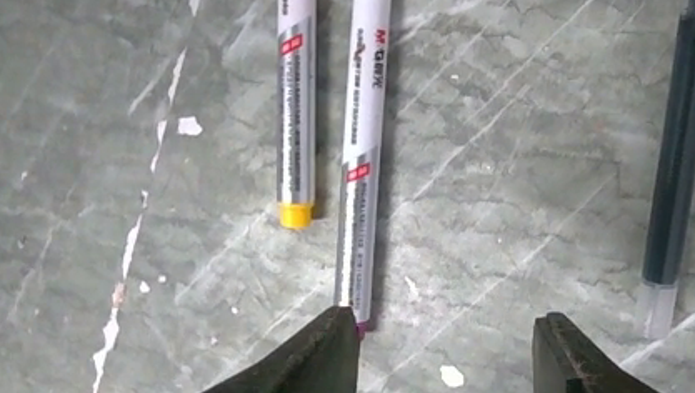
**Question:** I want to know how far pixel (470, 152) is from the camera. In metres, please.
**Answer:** Pixel (470, 152) sits about 0.197 metres away.

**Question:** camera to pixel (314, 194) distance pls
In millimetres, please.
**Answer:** The camera is 218 millimetres from pixel (314, 194).

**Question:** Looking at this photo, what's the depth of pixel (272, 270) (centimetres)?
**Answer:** Depth: 23.4 centimetres.

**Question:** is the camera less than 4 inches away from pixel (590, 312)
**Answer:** Nope.

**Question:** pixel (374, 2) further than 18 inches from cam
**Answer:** Nope.

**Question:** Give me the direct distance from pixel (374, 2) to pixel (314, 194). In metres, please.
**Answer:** Close to 0.058 metres.

